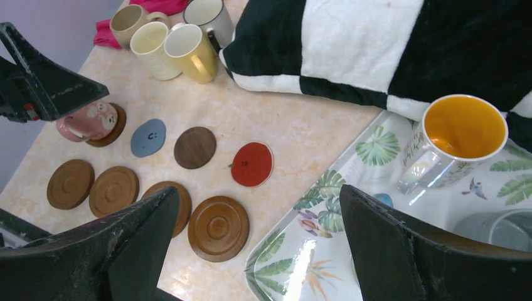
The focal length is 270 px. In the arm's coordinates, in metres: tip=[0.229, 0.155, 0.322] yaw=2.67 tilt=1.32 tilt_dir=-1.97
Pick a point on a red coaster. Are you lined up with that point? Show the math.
Red coaster: pixel (251, 166)
Going straight down, the gripper lands at: (309, 247)
Offset right in the image ≈ -0.095 m
Offset up in the image ≈ 0.142 m
Image right, in the arm's axes = (cos(yaw), sin(yaw)) = (cos(2.67), sin(2.67)) = (-0.891, 0.454)
Image up, in the arm's axes = (-sin(yaw), cos(yaw)) = (-0.454, -0.891)
Move = offset right × image right + offset up × image up = -0.095 × (-0.891, 0.454) + 0.142 × (-0.454, -0.891) = (0.020, -0.170) m
New position = tip + move = (0.229, 0.155) + (0.020, -0.170) = (0.249, -0.015) m
Distance to move = √(0.020² + (-0.170)²) = 0.171 m
Lined up (within 0.02 m)? 0.171 ≥ 0.02, so no
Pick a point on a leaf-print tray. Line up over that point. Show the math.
Leaf-print tray: pixel (298, 263)
Going straight down, the gripper lands at: (309, 247)
Offset right in the image ≈ -0.018 m
Offset up in the image ≈ -0.023 m
Image right, in the arm's axes = (cos(yaw), sin(yaw)) = (cos(2.67), sin(2.67)) = (-0.891, 0.454)
Image up, in the arm's axes = (-sin(yaw), cos(yaw)) = (-0.454, -0.891)
Move = offset right × image right + offset up × image up = -0.018 × (-0.891, 0.454) + (-0.023) × (-0.454, -0.891) = (0.026, 0.012) m
New position = tip + move = (0.229, 0.155) + (0.026, 0.012) = (0.255, 0.167) m
Distance to move = √(0.026² + 0.012²) = 0.029 m
Lined up before moving (within 0.02 m)? 0.029 ≥ 0.02, so no
